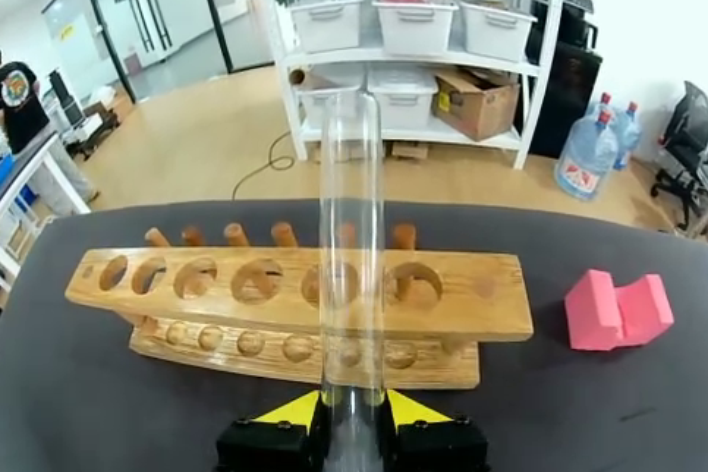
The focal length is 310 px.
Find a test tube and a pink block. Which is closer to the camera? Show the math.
Test tube: pixel (349, 192), depth ≈ 9.9 cm
Pink block: pixel (594, 320), depth ≈ 15.4 cm
Comparison: 9.9 < 15.4
Answer: test tube
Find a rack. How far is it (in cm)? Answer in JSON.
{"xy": [295, 53], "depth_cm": 103.5}
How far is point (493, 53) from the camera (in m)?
0.918
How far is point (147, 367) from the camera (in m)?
0.184
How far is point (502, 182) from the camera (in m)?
1.353
